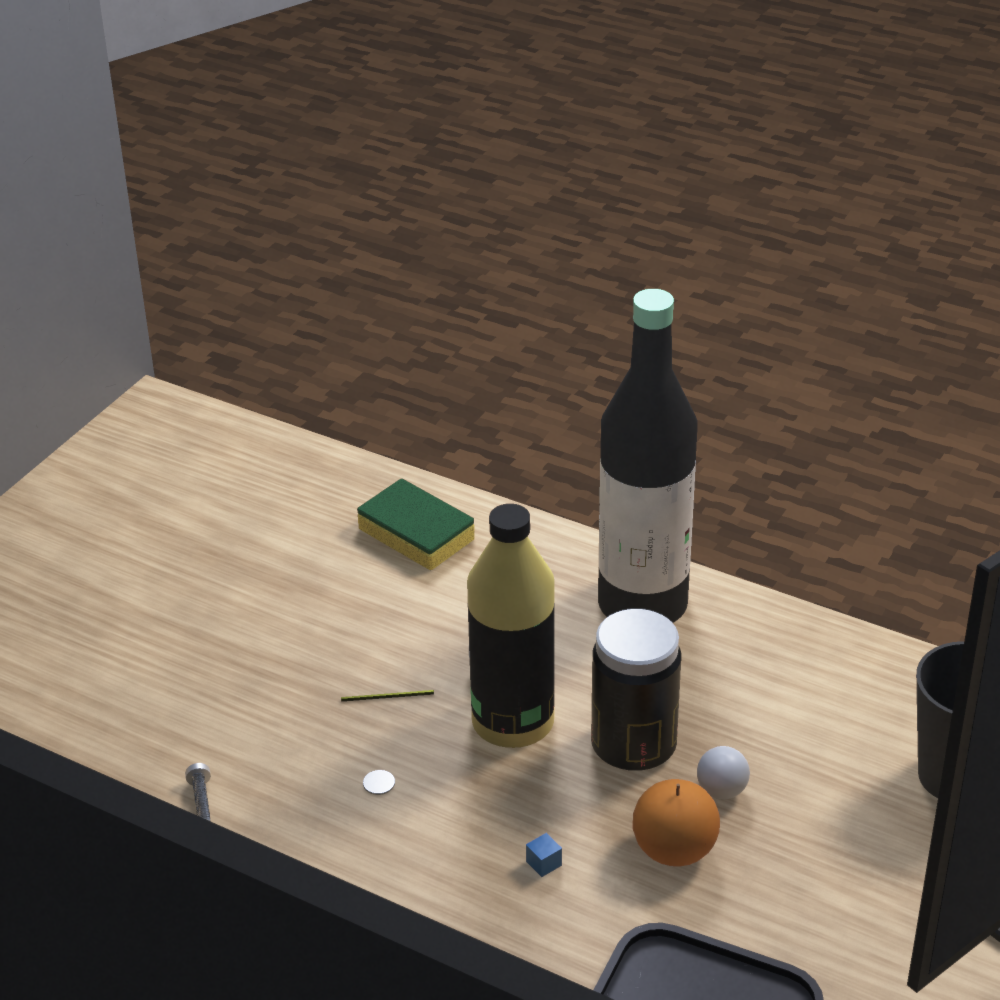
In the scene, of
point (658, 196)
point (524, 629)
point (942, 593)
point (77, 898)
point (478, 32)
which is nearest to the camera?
point (77, 898)

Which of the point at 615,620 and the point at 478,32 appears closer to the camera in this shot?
the point at 615,620

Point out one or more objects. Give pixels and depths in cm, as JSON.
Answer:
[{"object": "bolt", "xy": [199, 782], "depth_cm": 158.0}, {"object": "ball", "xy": [723, 772], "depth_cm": 155.1}]

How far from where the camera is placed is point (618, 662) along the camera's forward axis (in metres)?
1.531

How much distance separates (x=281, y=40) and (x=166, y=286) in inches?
36.14

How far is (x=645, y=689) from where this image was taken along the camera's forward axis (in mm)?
1539

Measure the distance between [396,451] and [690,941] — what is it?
1742 mm

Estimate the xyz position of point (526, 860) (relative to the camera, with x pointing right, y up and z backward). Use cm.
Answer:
(1.9, -26.5, -152.9)

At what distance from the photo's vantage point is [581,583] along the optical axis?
1773 mm

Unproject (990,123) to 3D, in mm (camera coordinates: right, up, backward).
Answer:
(919, 705, -3898)

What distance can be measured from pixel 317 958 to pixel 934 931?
41.4cm

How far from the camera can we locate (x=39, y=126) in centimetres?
177.1

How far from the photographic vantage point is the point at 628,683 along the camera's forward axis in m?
1.537

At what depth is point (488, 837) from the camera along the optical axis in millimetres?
1550

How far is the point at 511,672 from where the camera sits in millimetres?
1571

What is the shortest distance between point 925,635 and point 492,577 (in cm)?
140.0

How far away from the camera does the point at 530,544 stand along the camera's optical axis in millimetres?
1534

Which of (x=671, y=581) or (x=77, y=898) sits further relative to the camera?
(x=671, y=581)
